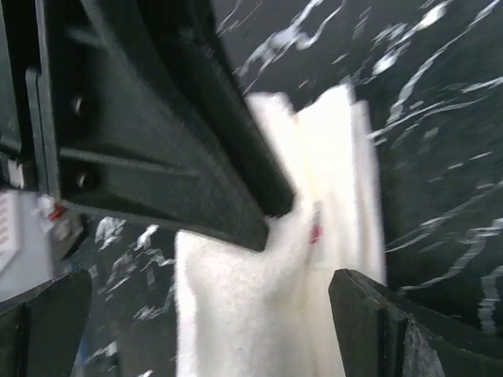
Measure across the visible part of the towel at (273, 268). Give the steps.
Actual span ≈ 8.4 cm
Endpoints: (176, 265), (383, 272)
Apparent span = √((383 - 176)² + (272 - 265)²) = 207 px
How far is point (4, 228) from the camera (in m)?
0.592
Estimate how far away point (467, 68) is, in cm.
14.2
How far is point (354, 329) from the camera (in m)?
0.122
